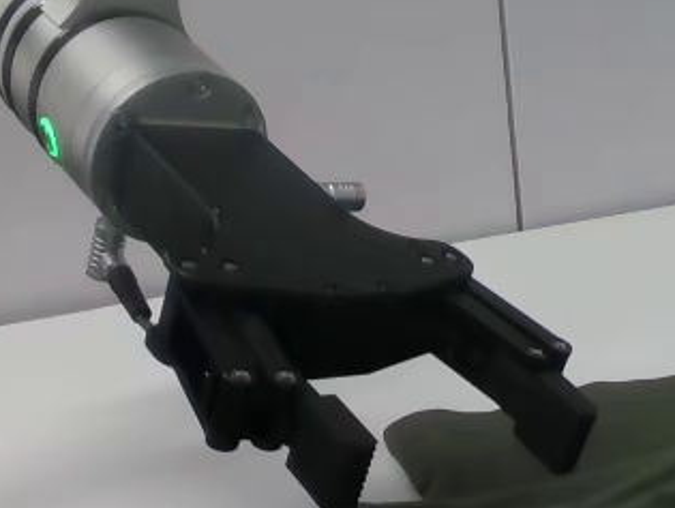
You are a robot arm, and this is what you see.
[request] depth of the spot at pixel 605,78
(in mm)
[reply] about 836 mm
[request] depth of the spot at pixel 581,348
(in mm)
[reply] about 651 mm
[request] depth of the spot at pixel 671,438
(in mm)
[reply] about 527 mm
[request] depth of the spot at pixel 185,294
(in mm)
[reply] about 351 mm
[request] depth of the spot at pixel 202,3
(in mm)
[reply] about 773 mm
[request] depth of the spot at pixel 406,389
(in mm)
[reply] about 633 mm
[request] Is the spot at pixel 133,429 more than 1000 mm from where the picture was taken?
[reply] no
